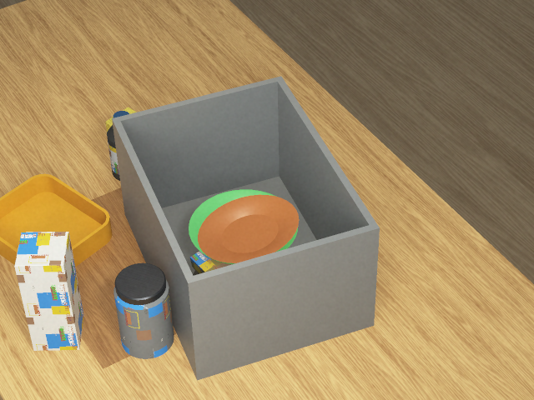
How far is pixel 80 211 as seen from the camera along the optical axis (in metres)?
2.21

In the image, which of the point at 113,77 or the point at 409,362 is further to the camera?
the point at 113,77

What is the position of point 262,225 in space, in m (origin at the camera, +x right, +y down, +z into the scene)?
(-0.007, 0.041, 2.035)

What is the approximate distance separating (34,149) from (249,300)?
26.82 inches

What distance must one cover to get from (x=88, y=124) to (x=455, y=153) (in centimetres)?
155.6

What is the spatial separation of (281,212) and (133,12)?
814 mm

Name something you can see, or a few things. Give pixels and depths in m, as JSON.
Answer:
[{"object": "box", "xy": [50, 290], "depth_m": 1.887}, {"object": "tray", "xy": [52, 213], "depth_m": 2.209}]

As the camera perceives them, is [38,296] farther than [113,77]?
No

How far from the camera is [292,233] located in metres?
1.98

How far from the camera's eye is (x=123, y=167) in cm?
208.0

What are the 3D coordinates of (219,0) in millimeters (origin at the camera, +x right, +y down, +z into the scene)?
(-102, -430, 2691)

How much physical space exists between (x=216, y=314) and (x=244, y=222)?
24.6 centimetres

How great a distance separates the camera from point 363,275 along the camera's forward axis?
1.92 meters

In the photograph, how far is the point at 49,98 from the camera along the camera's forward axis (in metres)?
2.45

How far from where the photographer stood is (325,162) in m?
1.99

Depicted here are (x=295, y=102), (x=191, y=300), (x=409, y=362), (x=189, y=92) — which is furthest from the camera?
(x=189, y=92)

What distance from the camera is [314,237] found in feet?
7.06

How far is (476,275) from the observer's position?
82.06 inches
